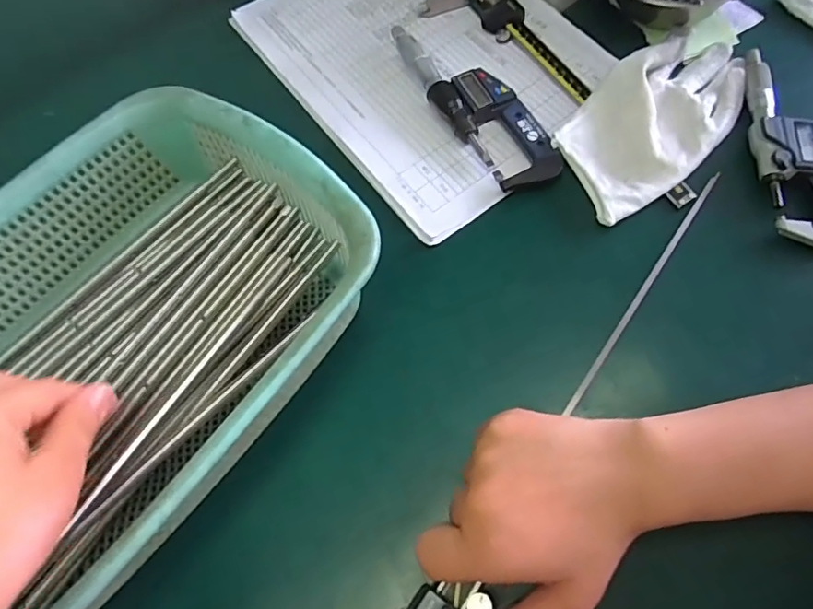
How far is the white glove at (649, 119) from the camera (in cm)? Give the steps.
Edges: (571, 169), (743, 65)
Actual span ≈ 14.5 cm
Span in pixels = √((743 − 571)² + (169 − 65)²) = 201 px
Focal length ≈ 550 px
Distance = focal length × actual span / span in pixels = 550 × 14.5 / 201 = 39.7 cm
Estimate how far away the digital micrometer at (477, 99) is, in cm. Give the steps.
Edges: (400, 26), (530, 187)
Actual span ≈ 15.9 cm
Span in pixels = √((530 − 400)² + (187 − 26)²) = 207 px
Distance = focal length × actual span / span in pixels = 550 × 15.9 / 207 = 42.2 cm
